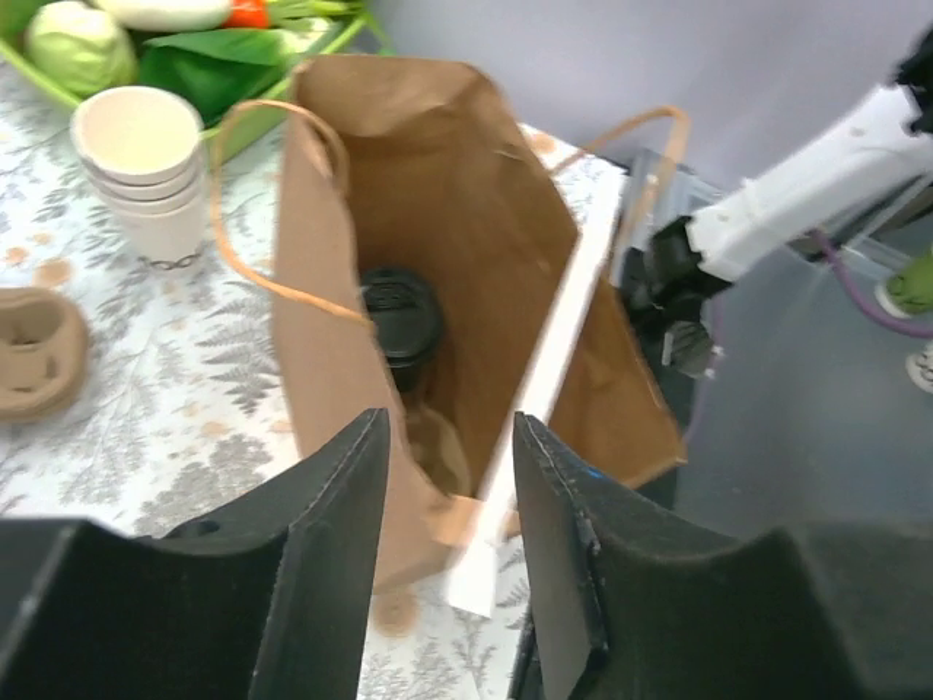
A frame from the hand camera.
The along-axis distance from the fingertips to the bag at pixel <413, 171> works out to 0.273 metres.
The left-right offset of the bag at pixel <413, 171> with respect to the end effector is 0.030 metres left.
